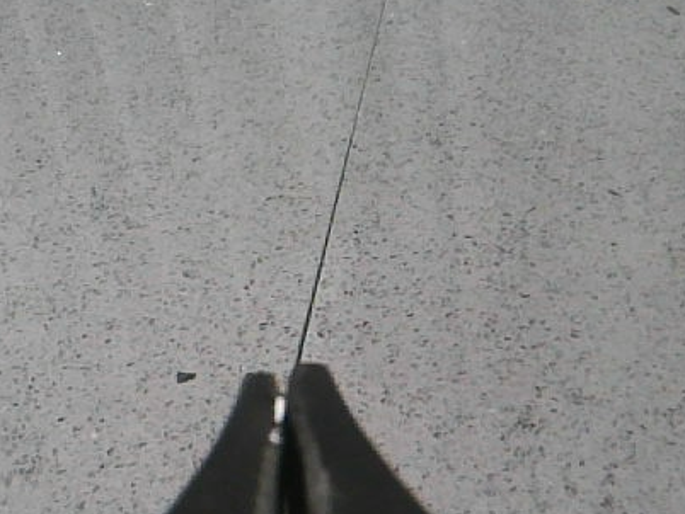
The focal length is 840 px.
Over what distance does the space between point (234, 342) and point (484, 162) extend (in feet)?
0.51

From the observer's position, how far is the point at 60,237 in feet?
1.24

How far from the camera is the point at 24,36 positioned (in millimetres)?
510

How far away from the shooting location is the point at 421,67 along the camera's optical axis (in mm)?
466

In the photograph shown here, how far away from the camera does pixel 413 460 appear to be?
29.5 cm

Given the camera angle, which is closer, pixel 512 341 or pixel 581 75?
pixel 512 341

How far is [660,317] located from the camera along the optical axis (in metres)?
0.34

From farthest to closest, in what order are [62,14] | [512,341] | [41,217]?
[62,14], [41,217], [512,341]

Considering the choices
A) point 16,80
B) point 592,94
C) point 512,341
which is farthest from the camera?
point 16,80

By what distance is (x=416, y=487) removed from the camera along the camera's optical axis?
287 millimetres

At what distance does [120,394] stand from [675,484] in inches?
7.65

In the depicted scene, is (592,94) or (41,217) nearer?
(41,217)

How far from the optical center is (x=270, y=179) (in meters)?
0.40

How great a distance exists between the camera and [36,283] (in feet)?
1.18

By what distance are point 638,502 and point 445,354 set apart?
81mm

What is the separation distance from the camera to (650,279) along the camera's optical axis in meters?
0.35

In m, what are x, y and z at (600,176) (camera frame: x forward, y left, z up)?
(0.395, -0.118, 0.038)

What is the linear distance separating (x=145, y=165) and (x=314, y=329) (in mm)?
139

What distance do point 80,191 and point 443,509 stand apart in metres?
0.23

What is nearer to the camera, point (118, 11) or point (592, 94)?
point (592, 94)

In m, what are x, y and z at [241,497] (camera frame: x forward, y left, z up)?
(0.082, 0.010, -0.023)

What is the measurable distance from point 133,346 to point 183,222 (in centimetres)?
7.3

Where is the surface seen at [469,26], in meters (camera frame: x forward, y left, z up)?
(0.495, -0.075, 0.136)
